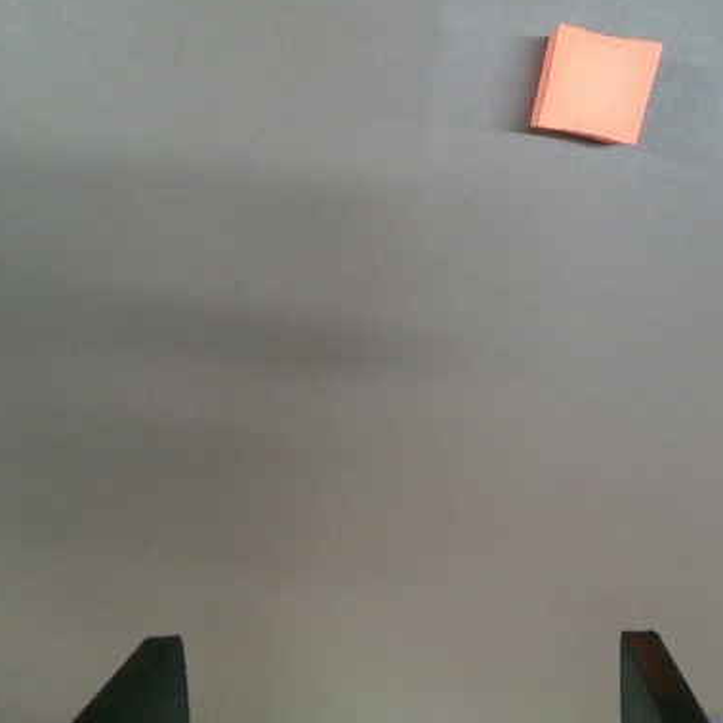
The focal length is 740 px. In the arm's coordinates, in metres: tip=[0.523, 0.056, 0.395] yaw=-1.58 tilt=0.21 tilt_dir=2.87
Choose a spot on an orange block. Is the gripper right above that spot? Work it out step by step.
Orange block: pixel (596, 84)
Going straight down, the gripper lands at: (461, 288)
Offset right in the picture ≈ 0.084 m
Offset up in the picture ≈ 0.136 m
Picture right, in the arm's axes = (cos(yaw), sin(yaw)) = (cos(-1.58), sin(-1.58)) = (-0.009, -1.000)
Picture up, in the arm's axes = (-sin(yaw), cos(yaw)) = (1.000, -0.009)
Move = offset right × picture right + offset up × picture up = 0.084 × (-0.009, -1.000) + 0.136 × (1.000, -0.009) = (0.135, -0.085) m
Target = tip + move = (0.523, 0.056) + (0.135, -0.085) = (0.658, -0.029) m
Distance to move = √(0.135² + (-0.085)²) = 0.160 m
Lined up (within 0.02 m)? 0.160 ≥ 0.02, so no
